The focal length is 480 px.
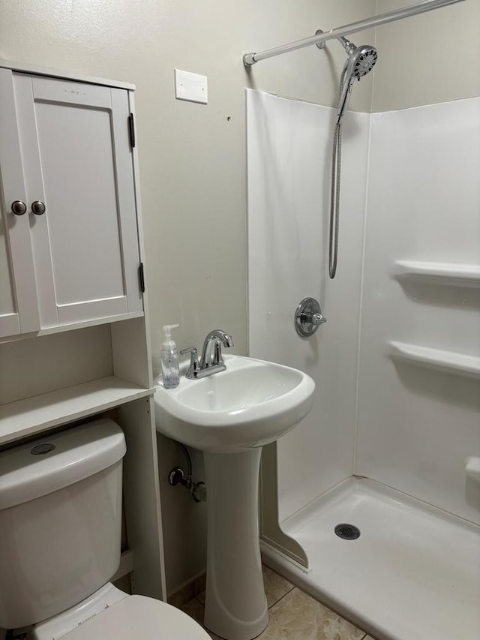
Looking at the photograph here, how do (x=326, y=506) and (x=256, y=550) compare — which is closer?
(x=256, y=550)

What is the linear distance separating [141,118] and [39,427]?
868mm

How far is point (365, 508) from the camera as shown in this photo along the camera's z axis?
217 cm

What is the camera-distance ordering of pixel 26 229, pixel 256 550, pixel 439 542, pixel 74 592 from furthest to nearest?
1. pixel 439 542
2. pixel 256 550
3. pixel 74 592
4. pixel 26 229

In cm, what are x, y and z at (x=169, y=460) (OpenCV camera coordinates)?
(-24, 47, 161)

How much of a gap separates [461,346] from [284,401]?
3.40 ft

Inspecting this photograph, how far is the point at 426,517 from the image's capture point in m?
2.08

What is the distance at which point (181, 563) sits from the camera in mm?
1708

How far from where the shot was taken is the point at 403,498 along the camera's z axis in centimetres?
219

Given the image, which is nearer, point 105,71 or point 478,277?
point 105,71

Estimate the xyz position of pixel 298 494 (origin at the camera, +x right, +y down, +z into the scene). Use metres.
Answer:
(0.25, 0.75, 2.06)

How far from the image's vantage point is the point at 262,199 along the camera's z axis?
1.69m

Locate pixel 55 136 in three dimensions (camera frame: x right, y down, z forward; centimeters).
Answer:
(-40, -40, 104)

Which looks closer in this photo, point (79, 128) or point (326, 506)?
point (79, 128)

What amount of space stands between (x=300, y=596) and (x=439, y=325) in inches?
46.4

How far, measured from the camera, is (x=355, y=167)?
6.67ft

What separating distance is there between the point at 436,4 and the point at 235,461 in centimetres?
131

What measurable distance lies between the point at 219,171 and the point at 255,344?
0.62 m

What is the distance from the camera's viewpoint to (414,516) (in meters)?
2.10

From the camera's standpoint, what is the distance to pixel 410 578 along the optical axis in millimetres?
1753

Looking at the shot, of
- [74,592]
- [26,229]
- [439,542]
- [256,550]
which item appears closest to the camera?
[26,229]

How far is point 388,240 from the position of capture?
6.86ft

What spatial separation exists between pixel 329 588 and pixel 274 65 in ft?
6.00
